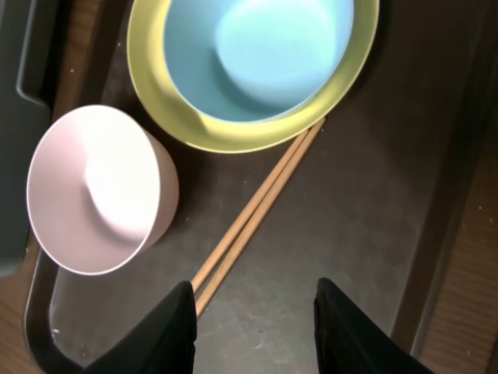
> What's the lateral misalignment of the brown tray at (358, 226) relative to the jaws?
right: 7.2 cm
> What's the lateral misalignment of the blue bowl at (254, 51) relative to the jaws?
right: 0.4 cm
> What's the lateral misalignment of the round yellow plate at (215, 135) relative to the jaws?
left: 2.5 cm
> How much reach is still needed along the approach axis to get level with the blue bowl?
19.2 cm
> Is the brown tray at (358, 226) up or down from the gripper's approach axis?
down
